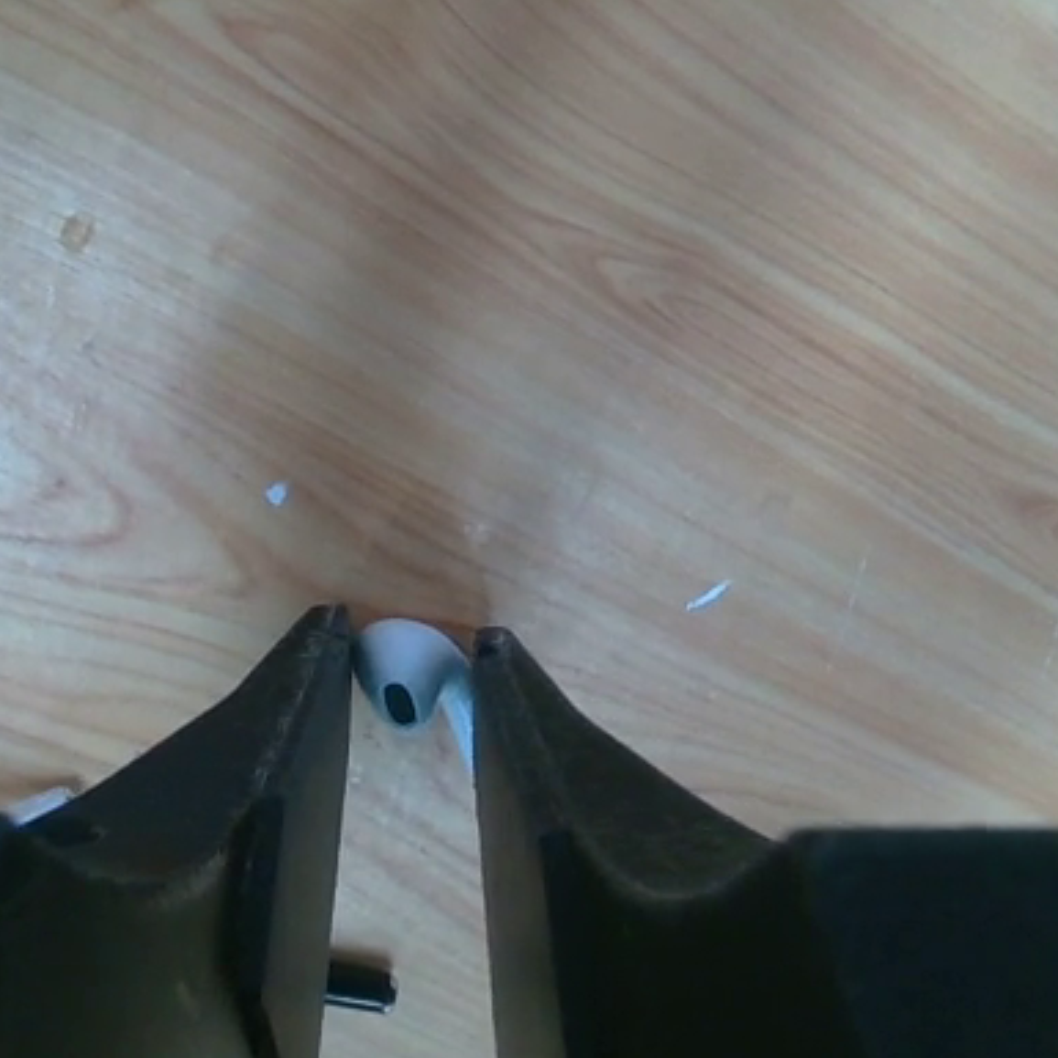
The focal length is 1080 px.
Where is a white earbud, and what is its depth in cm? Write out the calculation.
Position in the image: (413, 674)
Edges: (400, 726), (454, 643)
Size in pixels = √((454 - 400)² + (726 - 643)²) = 99 px
True size ≈ 1.4 cm
Depth = focal length × true size / size in pixels = 1080 × 1.4 / 99 = 15.3 cm
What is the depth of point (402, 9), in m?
0.130
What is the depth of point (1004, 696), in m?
0.168
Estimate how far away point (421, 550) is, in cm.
14.9
